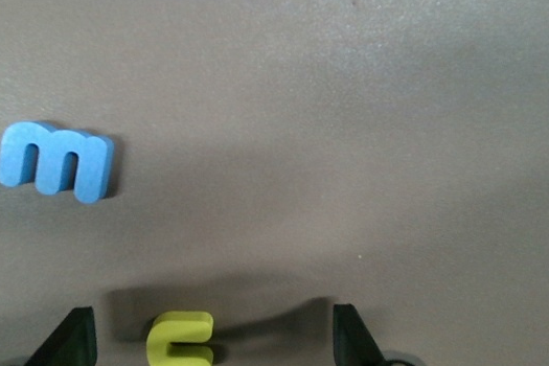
How wide is the small blue letter at (24, 138), for grasping purposes in inches? Format: JSON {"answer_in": 1}
Camera distance of the small blue letter at (24, 138) in inches? Format: JSON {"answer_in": 5}
